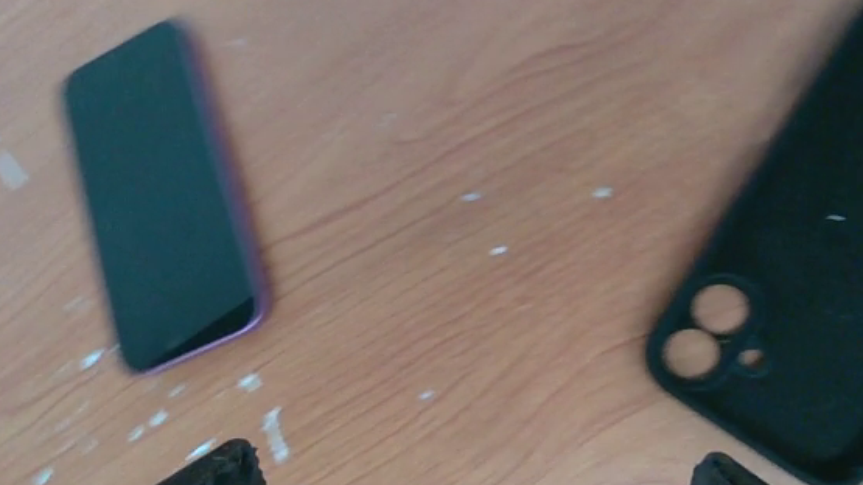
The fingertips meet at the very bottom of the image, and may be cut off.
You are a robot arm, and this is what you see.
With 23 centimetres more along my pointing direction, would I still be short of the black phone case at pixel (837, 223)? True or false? false
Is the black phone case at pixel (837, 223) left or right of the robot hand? right
